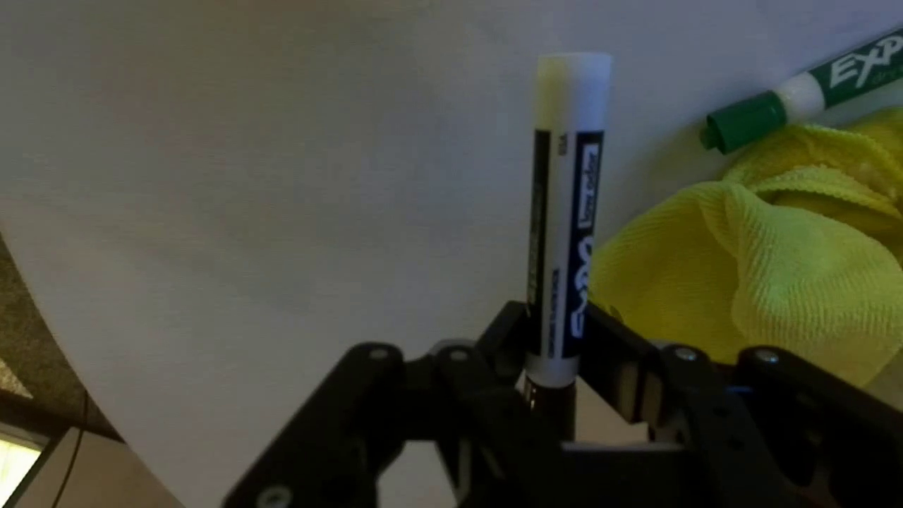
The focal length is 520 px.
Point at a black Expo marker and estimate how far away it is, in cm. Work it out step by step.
Position in the image: (568, 204)
Opposite edges: (529, 241), (592, 247)
Span in pixels = √((592 - 529)² + (247 - 241)²) = 63 px
True span ≈ 1.6 cm
Depth = focal length × true span / span in pixels = 520 × 1.6 / 63 = 13.2 cm
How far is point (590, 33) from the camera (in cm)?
19.2
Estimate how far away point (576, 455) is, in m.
0.086
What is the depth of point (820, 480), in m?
0.101
